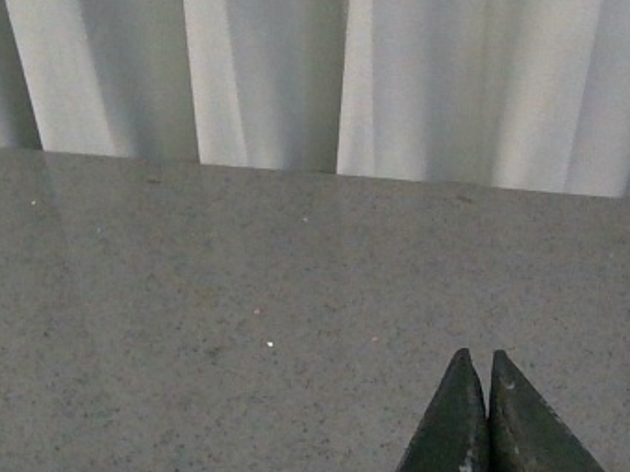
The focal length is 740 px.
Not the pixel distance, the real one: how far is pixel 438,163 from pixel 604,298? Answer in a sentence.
I get 8.2 inches.
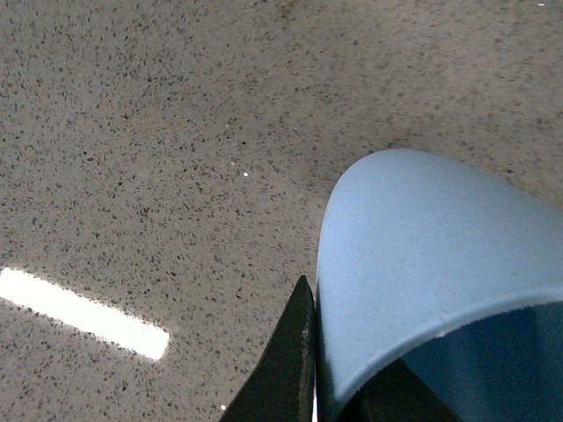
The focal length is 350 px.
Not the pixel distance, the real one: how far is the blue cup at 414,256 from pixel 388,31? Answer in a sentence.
I get 6.4 inches.
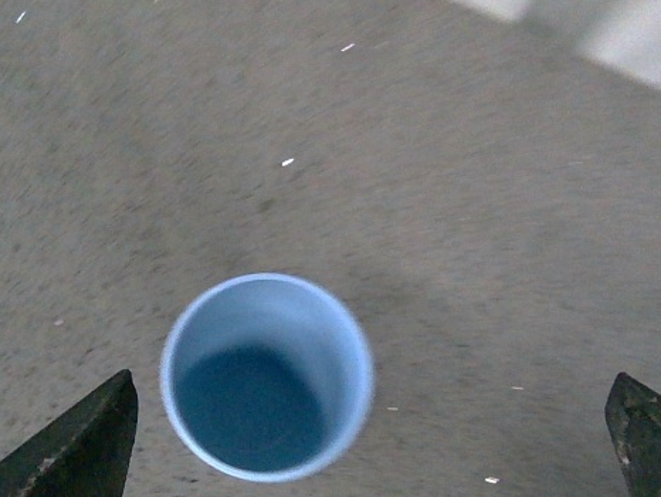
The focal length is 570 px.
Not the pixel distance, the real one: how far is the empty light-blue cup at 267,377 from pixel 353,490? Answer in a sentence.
I get 3.0 inches.
